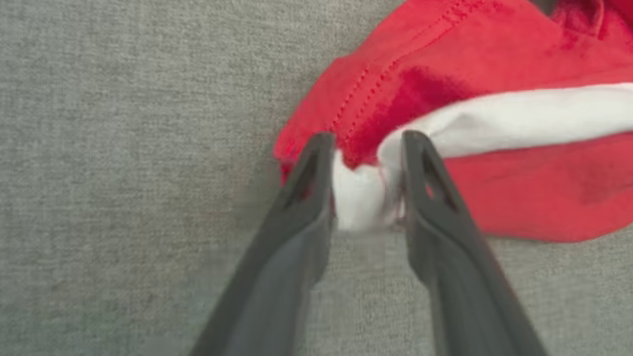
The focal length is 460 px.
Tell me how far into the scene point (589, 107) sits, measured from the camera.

Roughly 5.2 inches.

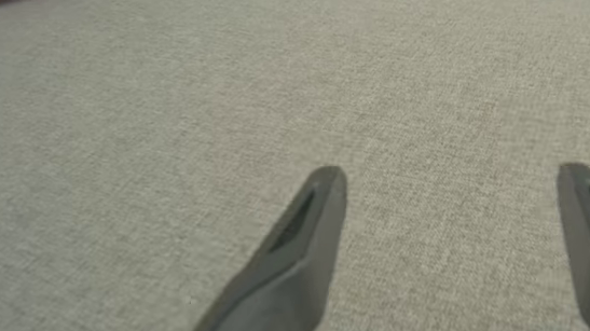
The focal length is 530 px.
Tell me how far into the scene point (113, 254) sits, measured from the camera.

Roughly 7.2 inches.

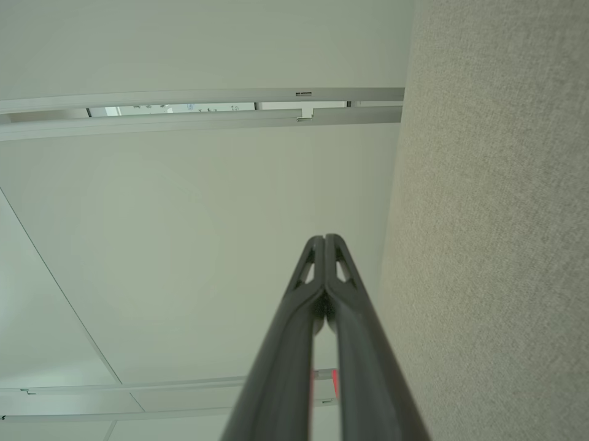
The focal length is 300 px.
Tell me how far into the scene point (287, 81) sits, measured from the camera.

Roughly 25.7 inches.

